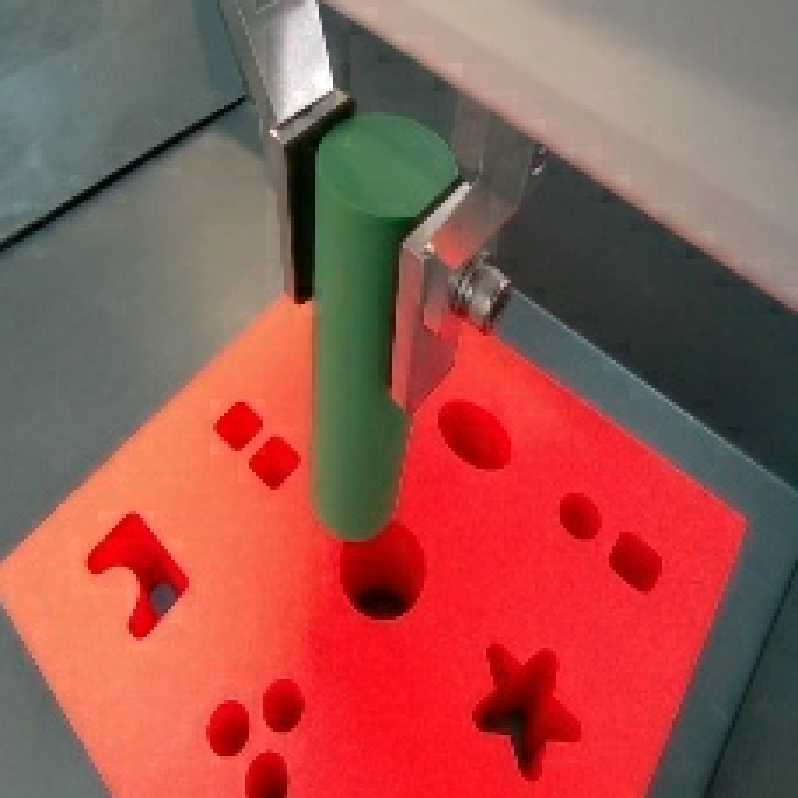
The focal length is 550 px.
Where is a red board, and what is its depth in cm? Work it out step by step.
Location: (495, 680)
Endpoints: (66, 506), (667, 735)
Apparent size = sqrt((667 - 66)^2 + (735 - 506)^2) = 643 px
Actual size ≈ 25.0 cm
Depth = focal length * actual size / apparent size = 550 * 25.0 / 643 = 21.4 cm
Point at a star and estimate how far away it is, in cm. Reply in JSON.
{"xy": [523, 705], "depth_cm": 23.4}
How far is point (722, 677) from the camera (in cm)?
24.9
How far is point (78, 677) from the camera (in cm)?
20.5
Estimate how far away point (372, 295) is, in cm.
12.7
